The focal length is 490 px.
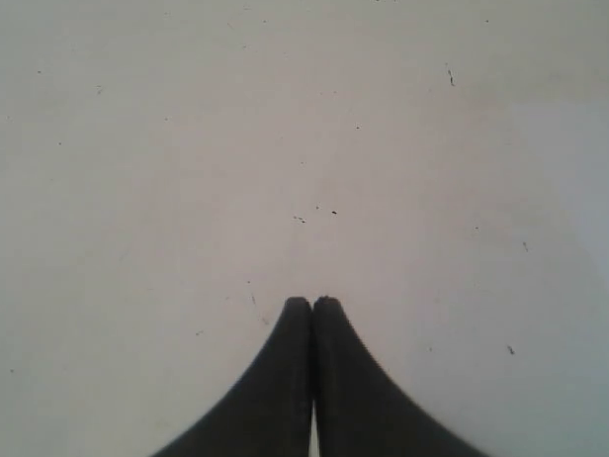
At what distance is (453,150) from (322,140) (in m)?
0.098

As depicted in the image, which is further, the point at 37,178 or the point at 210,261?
the point at 37,178

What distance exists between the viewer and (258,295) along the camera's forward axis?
275 mm

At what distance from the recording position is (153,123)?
393 mm

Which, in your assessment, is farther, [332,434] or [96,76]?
[96,76]

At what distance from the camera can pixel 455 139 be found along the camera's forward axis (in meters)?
0.371

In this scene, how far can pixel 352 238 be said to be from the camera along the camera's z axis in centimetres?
30.4

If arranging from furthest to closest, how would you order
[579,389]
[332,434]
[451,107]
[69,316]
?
[451,107] → [69,316] → [579,389] → [332,434]

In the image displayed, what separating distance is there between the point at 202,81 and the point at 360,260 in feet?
0.807

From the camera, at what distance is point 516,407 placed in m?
0.230

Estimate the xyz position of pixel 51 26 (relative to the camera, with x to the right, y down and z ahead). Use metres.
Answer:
(-0.274, -0.219, 0.522)

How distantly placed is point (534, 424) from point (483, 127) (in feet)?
0.764

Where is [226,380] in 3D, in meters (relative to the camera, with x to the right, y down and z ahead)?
(-0.038, 0.073, 0.242)

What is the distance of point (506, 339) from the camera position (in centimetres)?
25.3

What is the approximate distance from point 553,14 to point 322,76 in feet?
0.967

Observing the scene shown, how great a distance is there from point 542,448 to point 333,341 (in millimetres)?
173

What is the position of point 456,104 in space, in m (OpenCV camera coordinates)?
(0.127, -0.104, 0.405)

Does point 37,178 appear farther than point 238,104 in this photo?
No

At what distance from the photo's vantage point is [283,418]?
0.070 m

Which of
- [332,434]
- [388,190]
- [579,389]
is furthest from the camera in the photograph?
[388,190]

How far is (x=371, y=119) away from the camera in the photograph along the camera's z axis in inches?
15.48

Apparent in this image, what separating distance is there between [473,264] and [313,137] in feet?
0.513

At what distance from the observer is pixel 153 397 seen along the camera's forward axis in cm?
23.8
